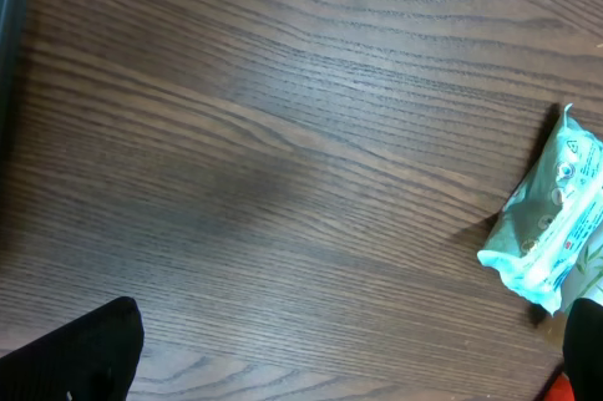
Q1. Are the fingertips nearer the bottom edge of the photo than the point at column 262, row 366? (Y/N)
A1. N.

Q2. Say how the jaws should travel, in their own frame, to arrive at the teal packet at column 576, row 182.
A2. Move 5.9 in to the right, 1.8 in down and 6.5 in forward.

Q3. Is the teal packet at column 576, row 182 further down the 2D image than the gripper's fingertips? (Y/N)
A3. N.

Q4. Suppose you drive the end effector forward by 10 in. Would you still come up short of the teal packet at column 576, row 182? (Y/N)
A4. N.

